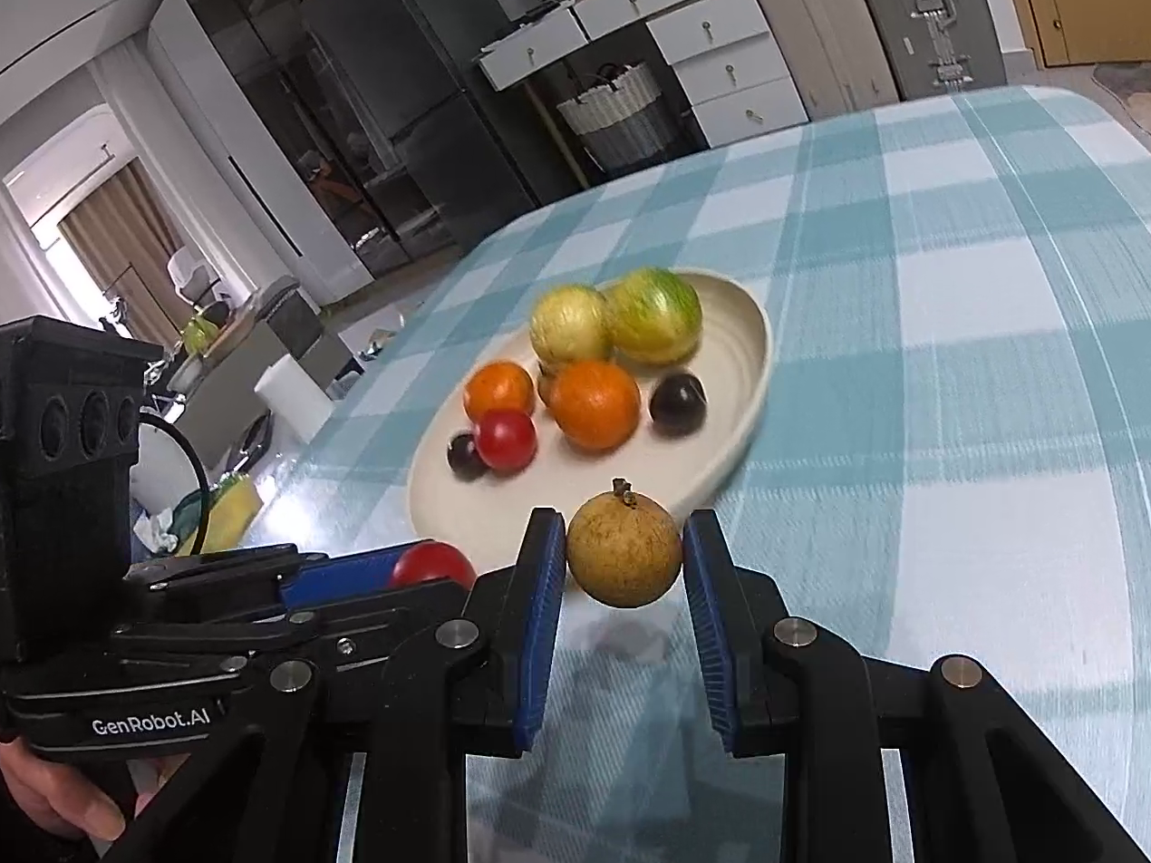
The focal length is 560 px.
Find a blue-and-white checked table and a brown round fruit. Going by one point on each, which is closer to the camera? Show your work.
Blue-and-white checked table: pixel (1049, 401), depth ≈ 16.5 cm
Brown round fruit: pixel (624, 554), depth ≈ 11.8 cm
Compare the depths: 11.8 < 16.5
Closer to the camera: brown round fruit
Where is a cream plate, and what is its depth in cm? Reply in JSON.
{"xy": [731, 355], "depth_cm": 26.9}
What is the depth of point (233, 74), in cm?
216.9
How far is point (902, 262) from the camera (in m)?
0.27
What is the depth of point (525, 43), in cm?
190.0
